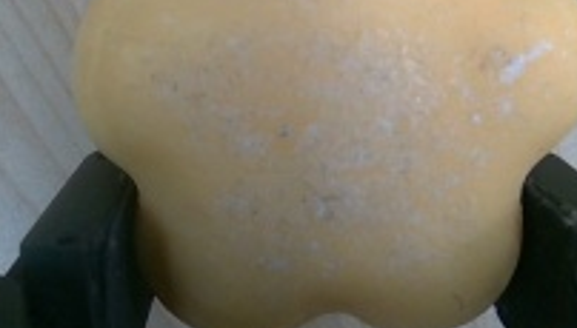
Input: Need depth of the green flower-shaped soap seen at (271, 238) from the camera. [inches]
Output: not visible
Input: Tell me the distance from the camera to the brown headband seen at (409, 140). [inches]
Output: not visible
